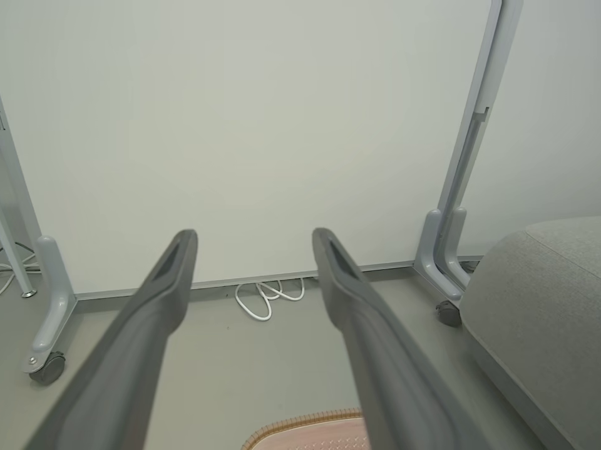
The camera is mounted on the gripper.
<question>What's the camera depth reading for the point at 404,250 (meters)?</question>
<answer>0.896 metres.</answer>
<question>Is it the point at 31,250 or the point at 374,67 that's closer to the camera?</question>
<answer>The point at 374,67.</answer>
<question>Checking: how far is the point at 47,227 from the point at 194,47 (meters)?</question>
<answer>0.493 metres.</answer>
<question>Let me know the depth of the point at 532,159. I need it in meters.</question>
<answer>0.861 metres.</answer>
